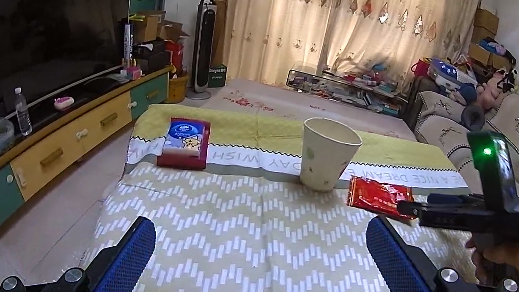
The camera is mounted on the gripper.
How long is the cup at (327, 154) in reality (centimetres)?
about 9.9 centimetres
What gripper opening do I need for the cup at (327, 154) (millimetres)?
about 68 millimetres
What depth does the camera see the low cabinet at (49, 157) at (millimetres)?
about 993 millimetres
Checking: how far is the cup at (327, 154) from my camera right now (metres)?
about 0.313 metres
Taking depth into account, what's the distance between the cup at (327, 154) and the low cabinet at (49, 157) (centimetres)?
about 131.7 centimetres
